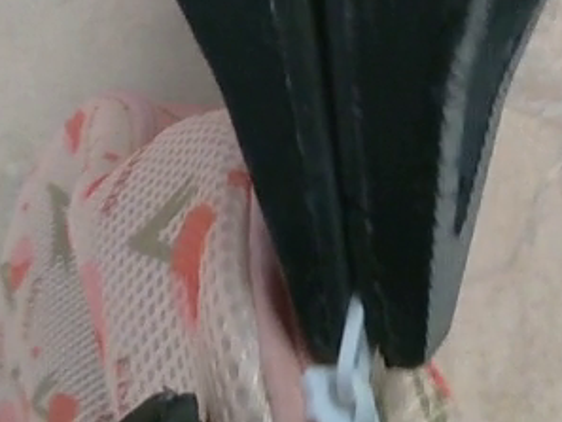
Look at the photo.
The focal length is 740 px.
Relative to the camera, is point (375, 315) nearer than point (63, 29)? Reply YES or NO.
YES.
Quick one: depth of point (269, 25)? Spell it out.
Sixty-four millimetres.
In this picture, how far from the camera is point (530, 207)? Spell it out.
Two hundred eighty-two millimetres.
is point (267, 63) nearer to camera compared to point (53, 116)
Reply YES or NO.
YES.
Now find how far point (434, 25) is from point (269, 25). Spell it out.
Fourteen millimetres.
